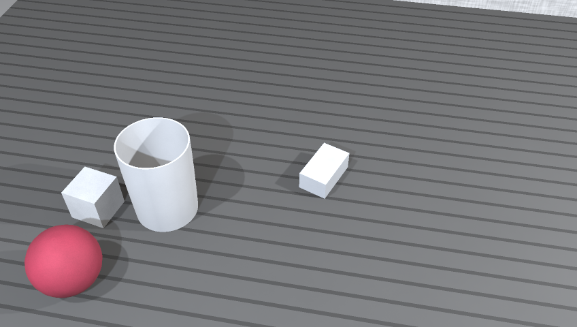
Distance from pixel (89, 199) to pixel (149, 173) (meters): 0.08
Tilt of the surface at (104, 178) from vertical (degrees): 90
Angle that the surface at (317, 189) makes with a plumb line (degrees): 0
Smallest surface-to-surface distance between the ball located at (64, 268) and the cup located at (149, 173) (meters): 0.05
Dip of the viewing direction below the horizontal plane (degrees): 46
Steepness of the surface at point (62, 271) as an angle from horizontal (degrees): 53
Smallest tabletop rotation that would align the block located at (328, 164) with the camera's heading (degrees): 31
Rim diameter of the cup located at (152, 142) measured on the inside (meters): 0.06
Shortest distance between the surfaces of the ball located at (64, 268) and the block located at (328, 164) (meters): 0.19
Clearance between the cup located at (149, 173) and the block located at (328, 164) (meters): 0.10
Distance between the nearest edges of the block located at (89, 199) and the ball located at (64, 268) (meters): 0.03
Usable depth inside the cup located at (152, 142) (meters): 0.08
